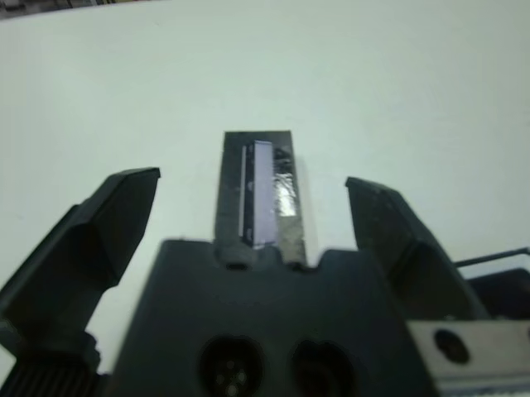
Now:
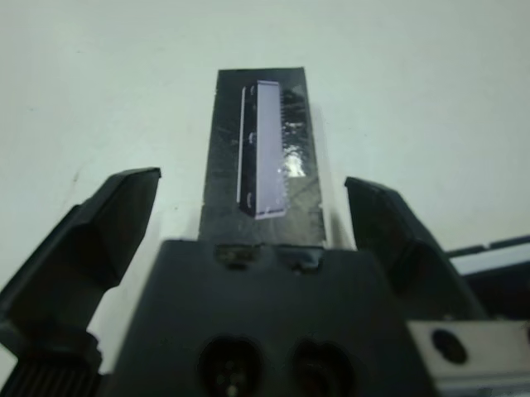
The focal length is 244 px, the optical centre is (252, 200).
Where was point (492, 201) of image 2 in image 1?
[442, 235]
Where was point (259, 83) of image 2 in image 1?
[256, 142]
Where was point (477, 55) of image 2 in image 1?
[432, 115]
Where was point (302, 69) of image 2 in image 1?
[289, 132]
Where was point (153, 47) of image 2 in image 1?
[169, 107]
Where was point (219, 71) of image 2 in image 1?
[225, 133]
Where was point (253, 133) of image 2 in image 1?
[252, 182]
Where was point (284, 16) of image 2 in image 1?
[275, 84]
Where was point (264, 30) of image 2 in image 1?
[259, 95]
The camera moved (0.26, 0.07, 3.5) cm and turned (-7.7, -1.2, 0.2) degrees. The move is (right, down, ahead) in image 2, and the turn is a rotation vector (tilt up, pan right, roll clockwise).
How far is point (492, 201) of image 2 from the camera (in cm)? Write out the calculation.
Same point in image 1: (442, 235)
Lens distortion: small
Without the rotation = (442, 235) rotated by (7.7, 1.2, -0.2) degrees = (448, 202)
Parallax in x = 448 - 492 = -44 px
Pixels from centre = 448 - 252 = 196 px
Depth = (focal length * move right - pixels from centre * move ahead) / parallax = (244 * 0.26 - 196 * 3.5) / (-44) = (63.44 - 686) / (-44) = -622.56 / (-44) = 14.1 cm
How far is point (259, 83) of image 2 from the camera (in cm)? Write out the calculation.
Same point in image 1: (256, 142)
Lens distortion: small
Without the rotation = (256, 142) rotated by (7.7, 1.2, -0.2) degrees = (261, 106)
Parallax in y = 106 - 83 = 23 px
Pixels from centre = 106 - 200 = -94 px
Depth = (focal length * move down - pixels from centre * move ahead) / parallax = (244 * 0.07 - (-94) * 3.5) / 23 = (17.08 - (-329)) / 23 = 346.08 / 23 = 15.0 cm
